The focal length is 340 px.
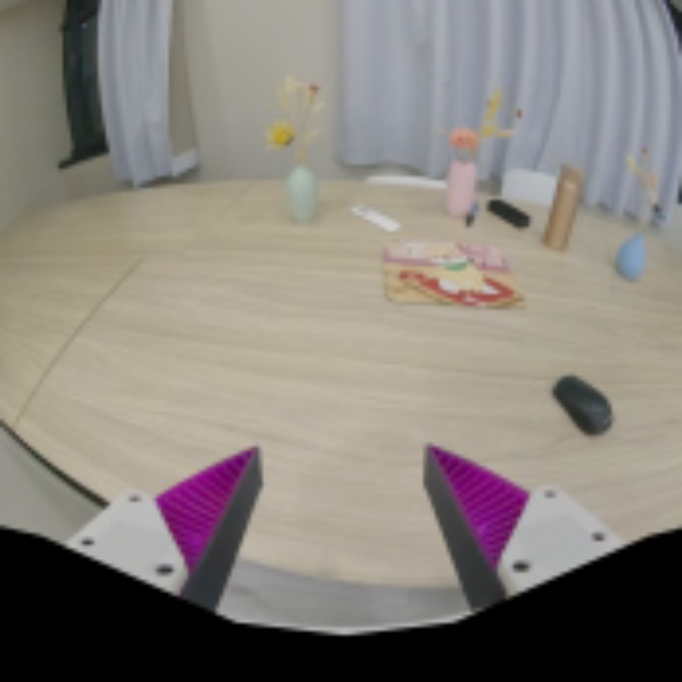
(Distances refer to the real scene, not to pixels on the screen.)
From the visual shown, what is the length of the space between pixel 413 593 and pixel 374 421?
32.59 inches

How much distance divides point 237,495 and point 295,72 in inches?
57.39

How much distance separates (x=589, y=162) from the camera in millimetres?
1020

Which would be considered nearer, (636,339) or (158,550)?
(158,550)

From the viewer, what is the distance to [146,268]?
64.7 cm

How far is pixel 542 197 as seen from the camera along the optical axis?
1.175 meters

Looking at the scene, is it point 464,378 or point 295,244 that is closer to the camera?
point 464,378

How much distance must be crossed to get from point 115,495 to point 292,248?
1.809 ft

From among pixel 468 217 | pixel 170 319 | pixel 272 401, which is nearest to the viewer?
pixel 272 401

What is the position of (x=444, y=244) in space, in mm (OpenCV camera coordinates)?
(219, -201, 681)

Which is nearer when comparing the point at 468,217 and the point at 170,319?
the point at 170,319

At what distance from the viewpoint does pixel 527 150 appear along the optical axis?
110.0cm

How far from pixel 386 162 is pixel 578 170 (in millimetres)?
888

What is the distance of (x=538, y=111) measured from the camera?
96.8cm

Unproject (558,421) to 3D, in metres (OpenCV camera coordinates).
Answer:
(0.287, 0.110, 0.380)

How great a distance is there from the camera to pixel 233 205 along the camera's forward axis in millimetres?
854

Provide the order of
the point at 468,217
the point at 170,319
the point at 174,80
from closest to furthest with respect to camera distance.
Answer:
the point at 170,319, the point at 468,217, the point at 174,80

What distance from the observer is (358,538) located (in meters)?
0.299

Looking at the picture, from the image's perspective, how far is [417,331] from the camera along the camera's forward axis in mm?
506

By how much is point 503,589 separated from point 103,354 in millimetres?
599

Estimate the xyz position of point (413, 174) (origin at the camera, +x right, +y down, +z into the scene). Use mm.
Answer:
(307, -702, 1309)

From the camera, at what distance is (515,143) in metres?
1.057

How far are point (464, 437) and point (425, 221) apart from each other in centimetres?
55.8
